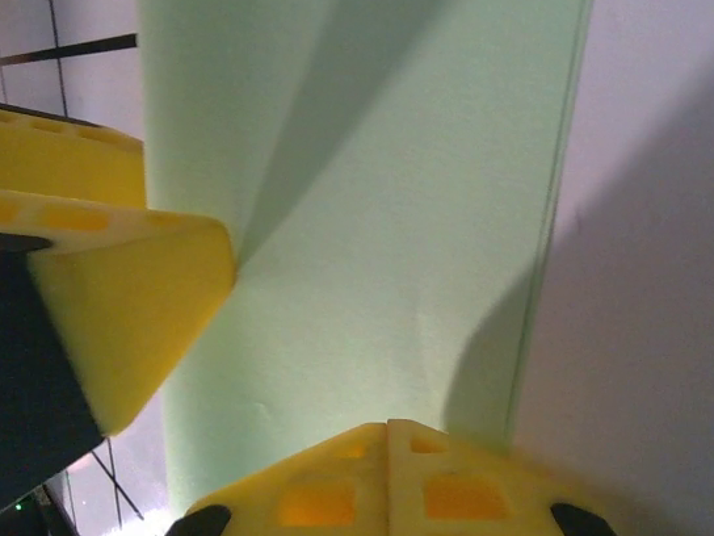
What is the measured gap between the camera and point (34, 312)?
0.244ft

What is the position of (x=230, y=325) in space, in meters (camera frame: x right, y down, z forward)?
(-0.032, 0.015, 0.135)

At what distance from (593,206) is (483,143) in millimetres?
19

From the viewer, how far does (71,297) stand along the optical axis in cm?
7.6

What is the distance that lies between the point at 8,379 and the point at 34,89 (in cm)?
20.9

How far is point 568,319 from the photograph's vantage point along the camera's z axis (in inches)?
2.76

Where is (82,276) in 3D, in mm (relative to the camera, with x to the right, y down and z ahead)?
(-40, 1, 76)

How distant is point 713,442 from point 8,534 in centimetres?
47.9

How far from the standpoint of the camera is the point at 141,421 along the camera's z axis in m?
0.216

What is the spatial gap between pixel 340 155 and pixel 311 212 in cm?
1.5

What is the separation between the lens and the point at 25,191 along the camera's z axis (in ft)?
0.420

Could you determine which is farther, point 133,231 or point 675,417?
point 133,231

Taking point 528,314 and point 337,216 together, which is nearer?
point 528,314

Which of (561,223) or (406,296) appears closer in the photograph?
(561,223)

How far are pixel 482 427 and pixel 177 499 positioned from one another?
0.499 feet

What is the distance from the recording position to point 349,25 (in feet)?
0.295

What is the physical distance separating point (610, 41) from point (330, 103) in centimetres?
5.2

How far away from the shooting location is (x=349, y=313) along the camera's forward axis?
0.343 ft

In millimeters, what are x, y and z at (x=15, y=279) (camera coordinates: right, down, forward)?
(-46, 2, 72)

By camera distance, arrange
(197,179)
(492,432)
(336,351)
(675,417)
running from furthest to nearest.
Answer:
(197,179) → (336,351) → (492,432) → (675,417)

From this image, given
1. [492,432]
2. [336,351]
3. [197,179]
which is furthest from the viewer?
[197,179]

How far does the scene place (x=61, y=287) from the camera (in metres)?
0.075

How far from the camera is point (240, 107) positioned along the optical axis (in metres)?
0.119
